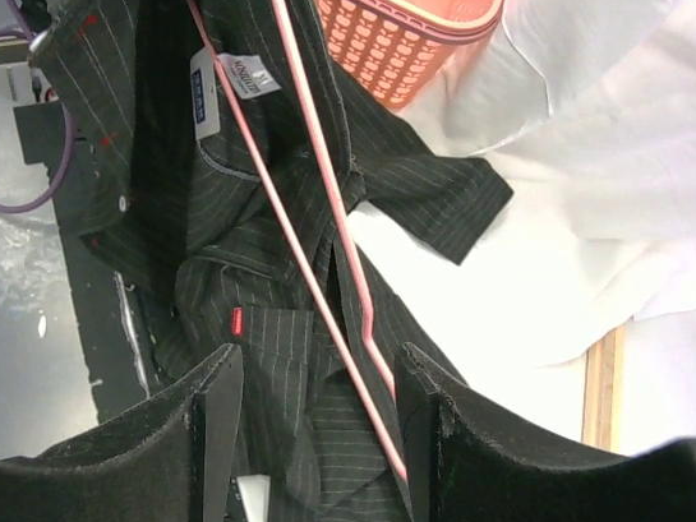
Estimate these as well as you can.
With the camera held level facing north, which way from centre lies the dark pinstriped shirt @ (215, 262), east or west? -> west
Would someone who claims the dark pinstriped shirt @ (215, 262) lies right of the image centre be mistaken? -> yes
